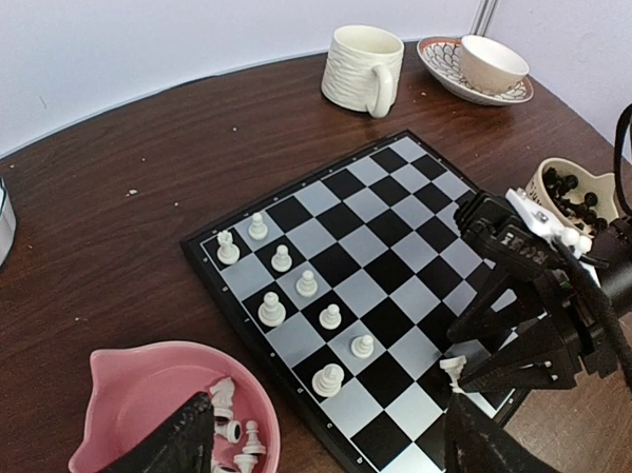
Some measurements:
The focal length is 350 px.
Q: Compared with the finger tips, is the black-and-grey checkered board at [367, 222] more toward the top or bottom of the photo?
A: The black-and-grey checkered board at [367, 222] is nearer the top of the photo than the finger tips.
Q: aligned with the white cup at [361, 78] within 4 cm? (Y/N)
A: N
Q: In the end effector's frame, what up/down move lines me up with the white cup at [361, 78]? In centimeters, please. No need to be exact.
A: The up/down move of the end effector in its own frame that lines it up with the white cup at [361, 78] is 9 cm up.
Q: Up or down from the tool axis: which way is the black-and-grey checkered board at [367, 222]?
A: You'd move down.
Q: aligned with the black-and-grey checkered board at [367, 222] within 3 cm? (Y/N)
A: N
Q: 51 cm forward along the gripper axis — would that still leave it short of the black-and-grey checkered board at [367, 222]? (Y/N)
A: N
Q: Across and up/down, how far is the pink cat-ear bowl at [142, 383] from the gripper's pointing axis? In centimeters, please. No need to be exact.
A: The gripper should go 13 cm left and 10 cm down.
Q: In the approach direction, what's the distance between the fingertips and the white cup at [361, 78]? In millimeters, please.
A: 371 mm or so.
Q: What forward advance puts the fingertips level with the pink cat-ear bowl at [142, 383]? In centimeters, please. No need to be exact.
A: Roughly 9 cm.
